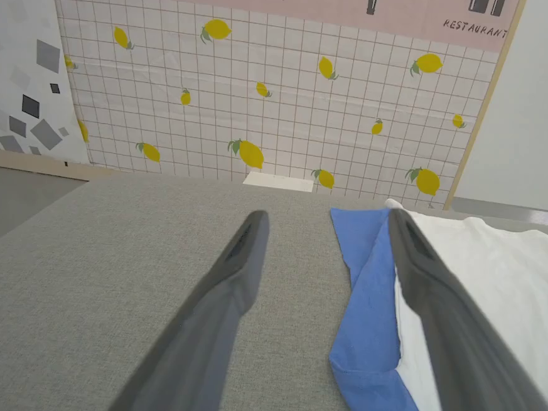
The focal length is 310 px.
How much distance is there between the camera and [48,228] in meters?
0.422

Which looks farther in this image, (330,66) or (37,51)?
(37,51)

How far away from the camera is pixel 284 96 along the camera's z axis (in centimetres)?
92.7

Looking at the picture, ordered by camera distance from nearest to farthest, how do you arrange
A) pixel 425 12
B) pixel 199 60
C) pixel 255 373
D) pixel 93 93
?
1. pixel 255 373
2. pixel 425 12
3. pixel 199 60
4. pixel 93 93

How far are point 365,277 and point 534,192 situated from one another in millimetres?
1185

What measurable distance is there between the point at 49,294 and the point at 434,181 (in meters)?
1.002

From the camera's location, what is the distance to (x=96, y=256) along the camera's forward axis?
374mm

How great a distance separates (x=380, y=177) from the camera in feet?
3.281

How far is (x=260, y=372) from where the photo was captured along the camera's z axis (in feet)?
0.852

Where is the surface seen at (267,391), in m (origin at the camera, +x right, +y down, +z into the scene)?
(-0.005, 0.146, 0.247)

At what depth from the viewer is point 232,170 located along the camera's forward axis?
1097mm

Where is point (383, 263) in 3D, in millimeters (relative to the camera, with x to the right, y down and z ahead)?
(129, 69, 355)

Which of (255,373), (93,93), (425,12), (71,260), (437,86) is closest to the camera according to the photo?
(255,373)

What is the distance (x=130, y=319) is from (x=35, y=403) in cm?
8.4

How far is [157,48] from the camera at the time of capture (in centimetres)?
92.7

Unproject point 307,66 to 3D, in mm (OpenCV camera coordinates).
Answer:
(96, -398, 870)

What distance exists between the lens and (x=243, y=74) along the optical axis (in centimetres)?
91.8

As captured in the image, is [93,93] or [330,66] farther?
[93,93]

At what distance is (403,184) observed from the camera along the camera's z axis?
0.995 m

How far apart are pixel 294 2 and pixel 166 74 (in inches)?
17.04

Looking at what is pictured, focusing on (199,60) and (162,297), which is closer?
(162,297)

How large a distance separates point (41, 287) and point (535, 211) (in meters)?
1.517

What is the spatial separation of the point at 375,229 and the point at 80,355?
0.349 m
